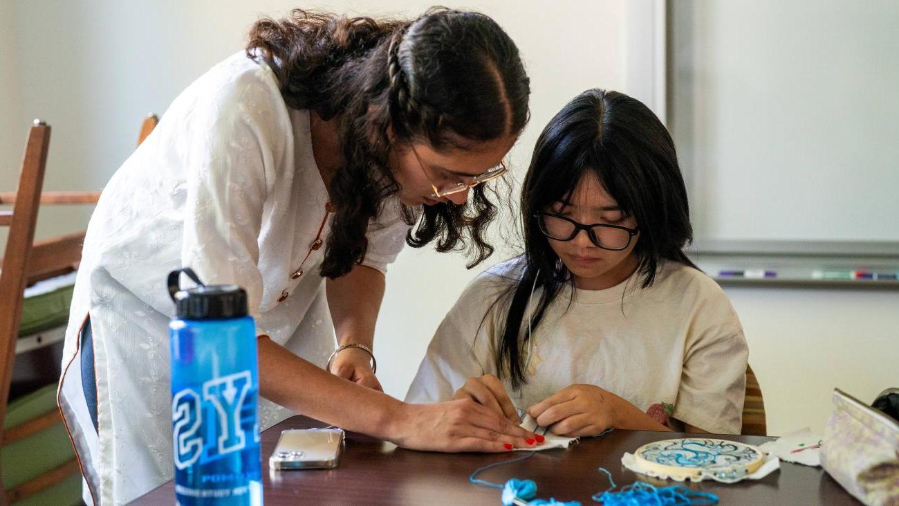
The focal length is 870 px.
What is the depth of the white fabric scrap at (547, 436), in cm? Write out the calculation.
Edge pixels: (521, 416), (577, 441)
Actual span parallel to the image plane ≈ 7.3 cm
Span in pixels = √((577 − 521)² + (441 − 416)²) = 61 px
Distance from the camera = focal length × actual span ÷ span in pixels = 870 × 7.3 ÷ 61 = 104.1 cm
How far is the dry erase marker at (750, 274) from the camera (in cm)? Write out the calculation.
Edge pixels: (717, 274), (777, 274)
Actual span parallel to the image plane ≈ 14.4 cm
Span in pixels = 777 − 717 = 60 px
Distance from the camera = focal length × actual span ÷ span in pixels = 870 × 14.4 ÷ 60 = 208.8 cm
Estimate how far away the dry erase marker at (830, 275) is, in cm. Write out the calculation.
Edge pixels: (811, 275), (853, 275)
Actual span parallel to the image plane ≈ 9.7 cm
Span in pixels = 853 − 811 = 42 px
Distance from the camera = focal length × actual span ÷ span in pixels = 870 × 9.7 ÷ 42 = 200.9 cm
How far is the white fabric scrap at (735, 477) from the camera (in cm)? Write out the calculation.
Edge pixels: (622, 466), (779, 468)
Actual span parallel to the image plane ≈ 16.4 cm
Span in pixels = √((779 − 622)² + (468 − 466)²) = 157 px
Distance from the camera = focal length × actual span ÷ span in pixels = 870 × 16.4 ÷ 157 = 90.9 cm
